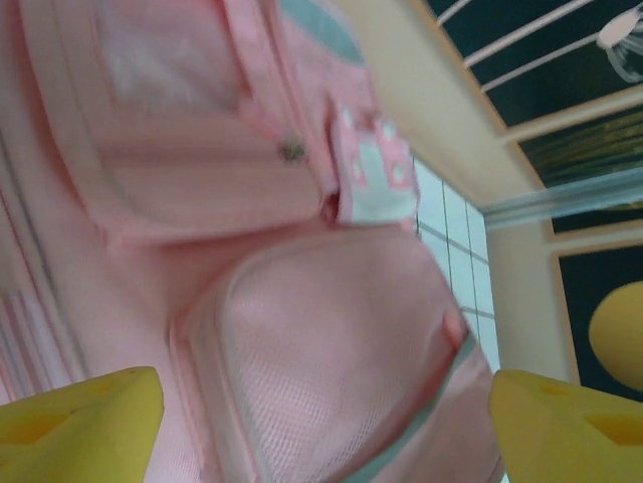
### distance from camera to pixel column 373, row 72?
43.5 cm

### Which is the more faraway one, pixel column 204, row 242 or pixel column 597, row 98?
pixel column 597, row 98

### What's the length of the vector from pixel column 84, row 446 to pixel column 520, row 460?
8.3 cm

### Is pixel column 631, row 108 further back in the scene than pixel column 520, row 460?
yep

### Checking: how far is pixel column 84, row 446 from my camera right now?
6.5 cm

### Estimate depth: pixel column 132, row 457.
8.1 cm

